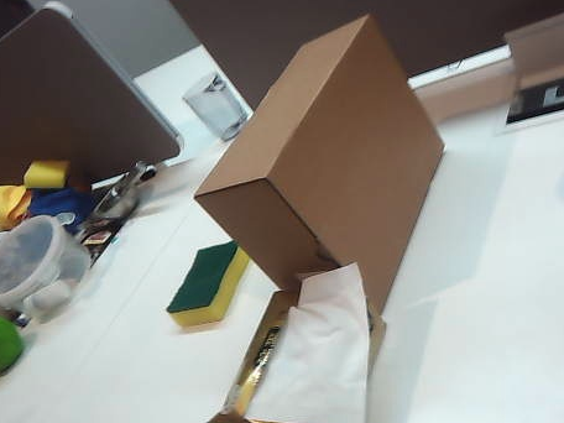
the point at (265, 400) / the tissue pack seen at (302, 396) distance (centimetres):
3
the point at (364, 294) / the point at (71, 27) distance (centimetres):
74
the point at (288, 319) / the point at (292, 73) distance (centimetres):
24
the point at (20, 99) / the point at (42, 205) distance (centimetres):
20
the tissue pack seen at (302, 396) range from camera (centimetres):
40
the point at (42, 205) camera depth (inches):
45
